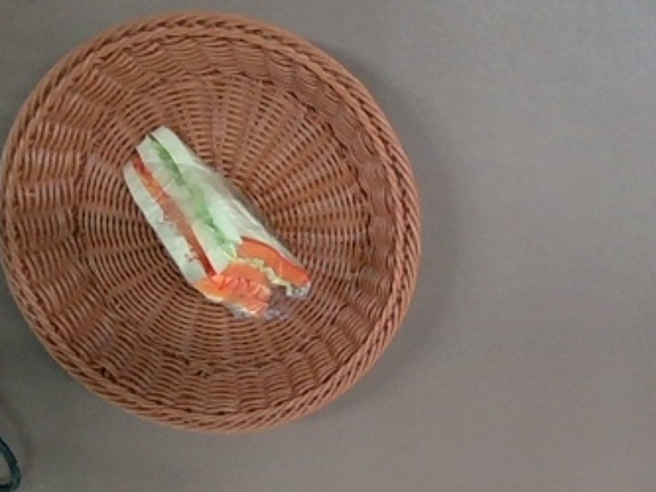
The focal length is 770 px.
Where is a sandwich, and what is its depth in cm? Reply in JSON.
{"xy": [217, 223], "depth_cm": 47.3}
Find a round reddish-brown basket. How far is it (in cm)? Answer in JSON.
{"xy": [75, 313], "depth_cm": 56.1}
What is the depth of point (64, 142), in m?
0.533
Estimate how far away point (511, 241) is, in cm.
58.5
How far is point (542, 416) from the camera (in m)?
0.625
